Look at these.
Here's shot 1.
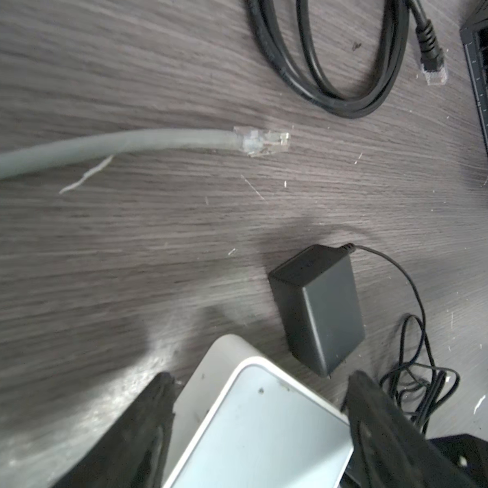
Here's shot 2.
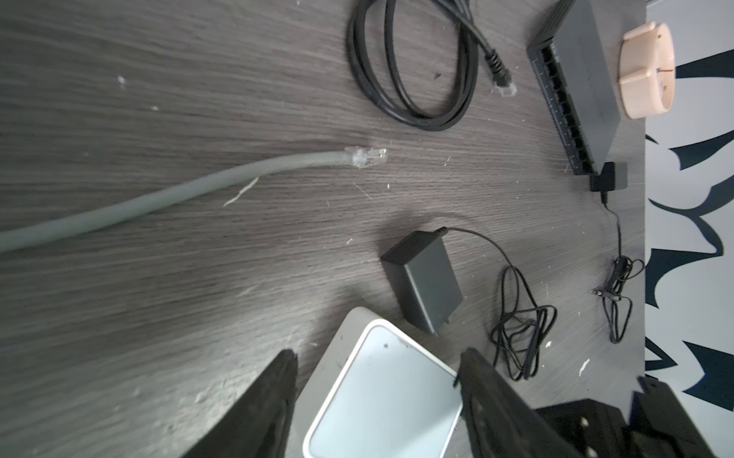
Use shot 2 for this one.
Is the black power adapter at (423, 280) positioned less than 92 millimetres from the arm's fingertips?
yes
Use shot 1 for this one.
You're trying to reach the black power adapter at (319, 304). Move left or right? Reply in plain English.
Compared with the jaws, the black power adapter at (319, 304) is off to the right.
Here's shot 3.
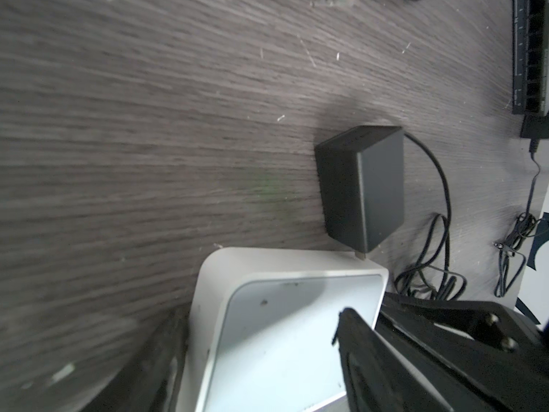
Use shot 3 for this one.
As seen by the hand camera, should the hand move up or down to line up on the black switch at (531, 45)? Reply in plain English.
To line up on the black switch at (531, 45), the camera view shows the gripper should go up.
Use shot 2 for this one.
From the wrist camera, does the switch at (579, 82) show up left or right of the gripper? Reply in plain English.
Compared with the jaws, the switch at (579, 82) is off to the right.
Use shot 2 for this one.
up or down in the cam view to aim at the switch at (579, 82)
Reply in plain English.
In the gripper's camera frame, the direction toward the switch at (579, 82) is up.
